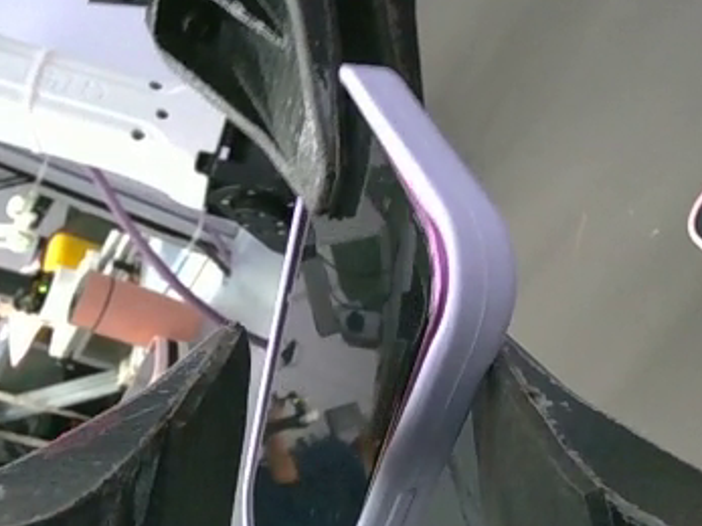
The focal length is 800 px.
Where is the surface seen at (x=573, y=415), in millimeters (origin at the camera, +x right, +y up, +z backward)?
(28, -19, -100)

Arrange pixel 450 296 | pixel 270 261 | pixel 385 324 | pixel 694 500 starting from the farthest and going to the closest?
pixel 270 261
pixel 385 324
pixel 450 296
pixel 694 500

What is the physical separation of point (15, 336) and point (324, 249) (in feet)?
9.06

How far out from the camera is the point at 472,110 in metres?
0.55

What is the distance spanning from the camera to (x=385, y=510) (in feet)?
0.45

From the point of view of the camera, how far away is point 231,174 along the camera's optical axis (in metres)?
0.47

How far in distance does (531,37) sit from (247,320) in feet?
1.31

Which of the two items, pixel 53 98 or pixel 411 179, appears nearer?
pixel 411 179

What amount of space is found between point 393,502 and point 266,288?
2.079ft

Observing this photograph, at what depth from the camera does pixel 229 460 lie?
0.419ft

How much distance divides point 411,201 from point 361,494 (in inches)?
2.23

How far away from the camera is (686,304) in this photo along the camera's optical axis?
331mm

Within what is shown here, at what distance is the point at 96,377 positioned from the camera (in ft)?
9.62

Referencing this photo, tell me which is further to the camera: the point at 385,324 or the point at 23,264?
the point at 23,264

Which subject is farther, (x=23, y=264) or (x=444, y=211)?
(x=23, y=264)

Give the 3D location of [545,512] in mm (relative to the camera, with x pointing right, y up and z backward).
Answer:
(22, -28, -88)

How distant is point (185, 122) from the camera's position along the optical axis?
0.48 metres

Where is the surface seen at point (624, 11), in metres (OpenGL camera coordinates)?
(0.154, 0.142, -0.435)

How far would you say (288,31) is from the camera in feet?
0.54

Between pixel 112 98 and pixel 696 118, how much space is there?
32.4 cm

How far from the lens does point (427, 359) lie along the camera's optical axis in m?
0.12

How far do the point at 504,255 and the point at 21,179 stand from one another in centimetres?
79.0

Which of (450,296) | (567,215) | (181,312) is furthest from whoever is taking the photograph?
(181,312)
